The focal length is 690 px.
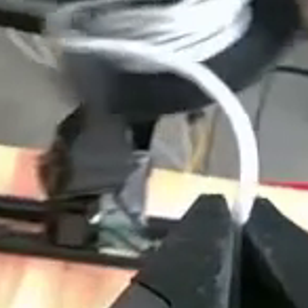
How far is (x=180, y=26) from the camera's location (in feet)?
0.50

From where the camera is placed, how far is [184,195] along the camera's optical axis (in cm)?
88.8

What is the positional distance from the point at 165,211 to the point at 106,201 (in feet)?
0.33

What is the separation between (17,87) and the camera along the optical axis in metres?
2.45

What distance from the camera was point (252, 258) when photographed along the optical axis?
87 mm

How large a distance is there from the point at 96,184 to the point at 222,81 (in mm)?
549

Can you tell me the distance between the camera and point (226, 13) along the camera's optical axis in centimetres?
15.9

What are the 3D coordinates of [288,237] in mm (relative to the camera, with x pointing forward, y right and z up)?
(88, 17, -11)

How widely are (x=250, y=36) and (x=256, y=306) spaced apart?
0.312 feet

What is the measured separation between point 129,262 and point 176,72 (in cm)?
63.3

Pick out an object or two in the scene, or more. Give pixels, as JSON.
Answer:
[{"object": "thin white cord", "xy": [245, 157]}]

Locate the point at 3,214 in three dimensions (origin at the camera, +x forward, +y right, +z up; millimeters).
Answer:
(790, -172, -67)

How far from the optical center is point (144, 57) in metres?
0.15

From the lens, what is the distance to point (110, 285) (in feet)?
2.47

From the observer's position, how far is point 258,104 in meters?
2.76
